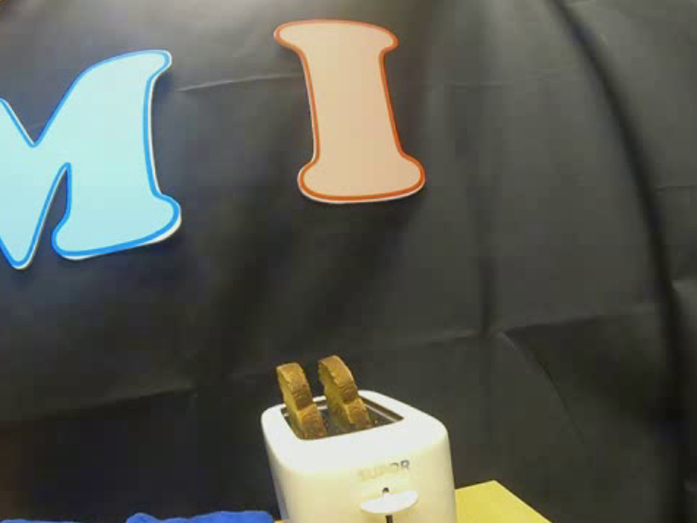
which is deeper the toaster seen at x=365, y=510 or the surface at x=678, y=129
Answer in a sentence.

Between the surface at x=678, y=129 and the toaster seen at x=365, y=510, the one that lies farther from the camera is the surface at x=678, y=129.

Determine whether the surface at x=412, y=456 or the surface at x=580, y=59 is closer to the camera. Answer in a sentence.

Depth-wise, of the surface at x=412, y=456 and the surface at x=580, y=59, the nearer is the surface at x=412, y=456.

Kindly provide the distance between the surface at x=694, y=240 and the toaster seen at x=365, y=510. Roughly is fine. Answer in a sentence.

The real-world distance between the surface at x=694, y=240 and the toaster seen at x=365, y=510 is approximately 463 millimeters.

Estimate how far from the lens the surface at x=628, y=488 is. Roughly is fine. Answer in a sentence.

The surface at x=628, y=488 has a depth from the camera of 425 millimeters.

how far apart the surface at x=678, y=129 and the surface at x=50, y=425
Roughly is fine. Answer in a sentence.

The distance of the surface at x=678, y=129 from the surface at x=50, y=425 is about 827 millimeters.

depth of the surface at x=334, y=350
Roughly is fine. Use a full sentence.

The camera's distance to the surface at x=334, y=350 comes out to 514 millimeters.

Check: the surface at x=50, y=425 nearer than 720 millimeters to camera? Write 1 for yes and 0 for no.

1

